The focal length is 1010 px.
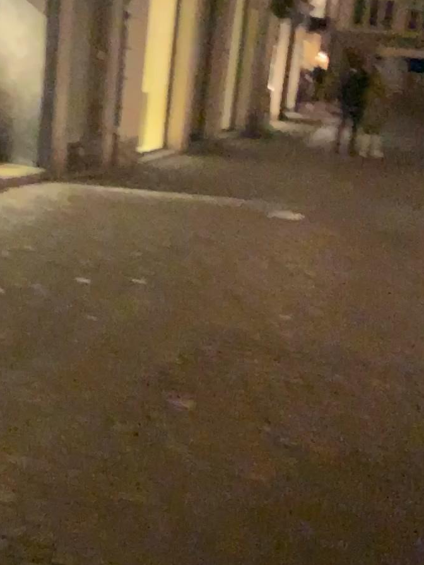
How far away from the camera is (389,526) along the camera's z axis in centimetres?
335

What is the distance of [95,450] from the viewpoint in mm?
3726

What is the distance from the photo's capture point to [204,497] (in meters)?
3.40

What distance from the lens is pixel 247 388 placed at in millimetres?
4673
